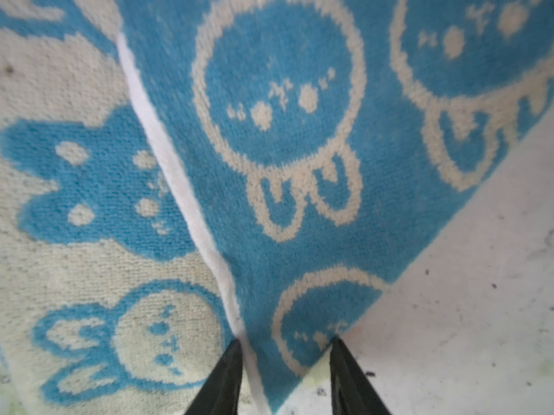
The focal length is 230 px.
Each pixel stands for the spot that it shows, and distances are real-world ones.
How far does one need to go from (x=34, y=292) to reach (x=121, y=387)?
5.3 centimetres

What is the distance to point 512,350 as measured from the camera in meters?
0.094

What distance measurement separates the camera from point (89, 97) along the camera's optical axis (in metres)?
0.077

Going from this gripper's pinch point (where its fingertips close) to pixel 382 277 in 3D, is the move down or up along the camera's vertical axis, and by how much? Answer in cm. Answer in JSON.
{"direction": "up", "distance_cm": 2.9}

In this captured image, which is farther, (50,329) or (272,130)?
(50,329)

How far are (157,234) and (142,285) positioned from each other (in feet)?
0.073

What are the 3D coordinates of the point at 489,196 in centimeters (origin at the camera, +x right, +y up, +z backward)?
(7.8, 0.4, -8.2)

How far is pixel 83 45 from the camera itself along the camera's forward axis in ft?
0.244

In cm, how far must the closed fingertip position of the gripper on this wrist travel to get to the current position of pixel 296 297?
2.1

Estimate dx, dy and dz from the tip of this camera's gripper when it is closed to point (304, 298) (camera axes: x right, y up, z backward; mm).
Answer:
(8, 20, -2)

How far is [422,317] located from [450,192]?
0.162ft

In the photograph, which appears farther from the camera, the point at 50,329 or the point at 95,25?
the point at 50,329

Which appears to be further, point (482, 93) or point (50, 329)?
point (50, 329)

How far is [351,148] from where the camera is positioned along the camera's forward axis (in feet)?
0.257

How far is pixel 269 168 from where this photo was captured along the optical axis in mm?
79

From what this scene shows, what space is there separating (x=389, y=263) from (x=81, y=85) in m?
0.120

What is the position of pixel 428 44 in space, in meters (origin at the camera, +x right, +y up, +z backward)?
(0.047, 0.047, -0.072)

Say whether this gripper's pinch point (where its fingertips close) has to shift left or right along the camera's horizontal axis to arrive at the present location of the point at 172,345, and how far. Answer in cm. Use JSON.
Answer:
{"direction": "left", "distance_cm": 4.7}

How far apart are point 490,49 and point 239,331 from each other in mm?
127

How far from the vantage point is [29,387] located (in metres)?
0.106

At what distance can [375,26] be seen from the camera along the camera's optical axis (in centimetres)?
7.0

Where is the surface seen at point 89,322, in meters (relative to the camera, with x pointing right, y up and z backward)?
(-0.076, -0.044, -0.096)

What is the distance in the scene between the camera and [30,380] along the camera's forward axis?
105 mm

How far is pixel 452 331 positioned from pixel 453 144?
0.073m

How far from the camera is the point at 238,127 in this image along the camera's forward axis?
75 millimetres
